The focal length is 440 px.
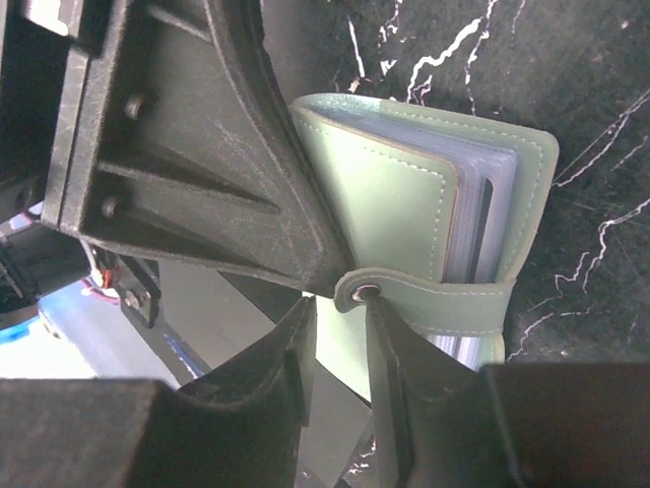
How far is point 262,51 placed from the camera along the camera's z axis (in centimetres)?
12.6

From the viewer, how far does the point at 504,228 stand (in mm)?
124

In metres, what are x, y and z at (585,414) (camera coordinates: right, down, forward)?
(0.020, 0.013, 0.032)

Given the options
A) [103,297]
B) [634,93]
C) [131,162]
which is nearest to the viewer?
[634,93]

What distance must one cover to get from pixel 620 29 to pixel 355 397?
0.157 metres

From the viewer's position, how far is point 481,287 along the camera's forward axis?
5.08 inches

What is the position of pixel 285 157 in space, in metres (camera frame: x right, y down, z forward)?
(-0.011, -0.024, 0.124)

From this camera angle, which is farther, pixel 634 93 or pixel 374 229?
pixel 374 229

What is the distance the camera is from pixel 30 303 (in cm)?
36.8

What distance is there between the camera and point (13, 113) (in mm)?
102

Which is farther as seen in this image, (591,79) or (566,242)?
(566,242)

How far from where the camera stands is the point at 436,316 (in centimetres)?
13.3

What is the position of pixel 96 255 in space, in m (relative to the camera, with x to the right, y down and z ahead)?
(-0.205, 0.011, 0.407)

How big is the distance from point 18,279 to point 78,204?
0.308 metres

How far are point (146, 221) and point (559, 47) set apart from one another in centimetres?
12.1

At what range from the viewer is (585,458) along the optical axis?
0.099 ft

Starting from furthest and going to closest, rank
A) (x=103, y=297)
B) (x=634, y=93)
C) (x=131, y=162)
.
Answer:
1. (x=103, y=297)
2. (x=131, y=162)
3. (x=634, y=93)

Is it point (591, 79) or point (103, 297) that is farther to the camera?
point (103, 297)

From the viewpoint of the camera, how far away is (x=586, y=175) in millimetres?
112

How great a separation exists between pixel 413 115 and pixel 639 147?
0.062 m

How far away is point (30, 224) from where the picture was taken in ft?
1.302

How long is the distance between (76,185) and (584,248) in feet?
0.452

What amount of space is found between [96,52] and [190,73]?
2.1 cm
